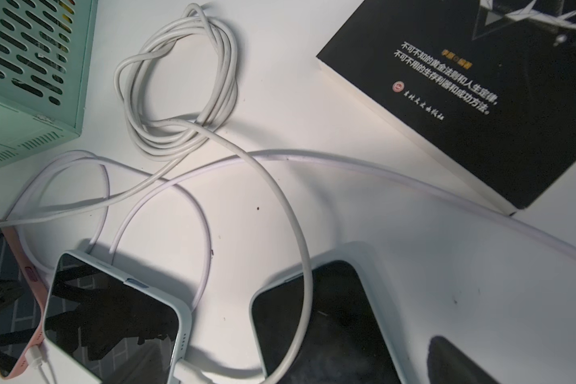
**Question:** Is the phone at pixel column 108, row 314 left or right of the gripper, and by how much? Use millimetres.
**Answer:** left by 138

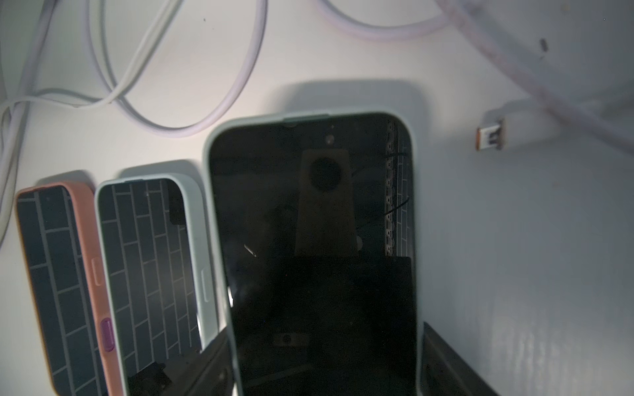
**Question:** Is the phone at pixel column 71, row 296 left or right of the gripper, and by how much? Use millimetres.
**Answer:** left by 169

